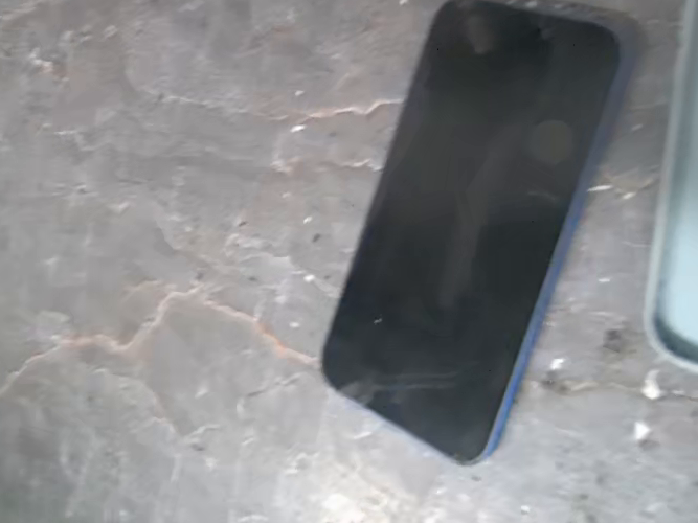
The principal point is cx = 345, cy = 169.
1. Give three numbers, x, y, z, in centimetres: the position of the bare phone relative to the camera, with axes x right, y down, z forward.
(6.0, 1.4, 24.7)
